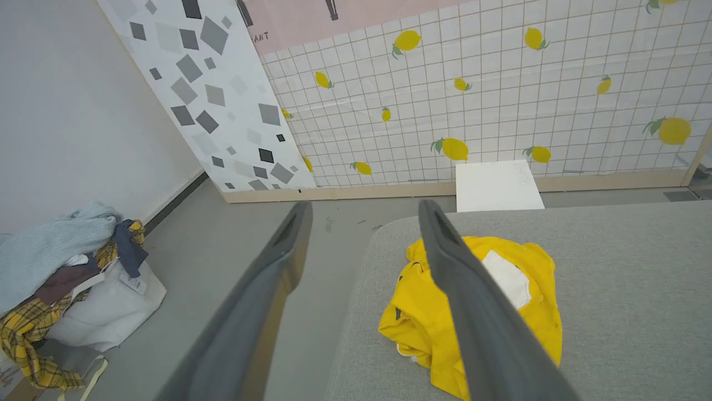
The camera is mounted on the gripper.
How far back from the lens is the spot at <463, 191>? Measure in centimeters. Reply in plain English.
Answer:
83.5 centimetres or so.
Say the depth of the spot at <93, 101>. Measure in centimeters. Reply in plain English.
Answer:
Depth: 116.4 centimetres.
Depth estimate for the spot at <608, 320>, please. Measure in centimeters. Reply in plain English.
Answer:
It's roughly 27.5 centimetres from the lens.
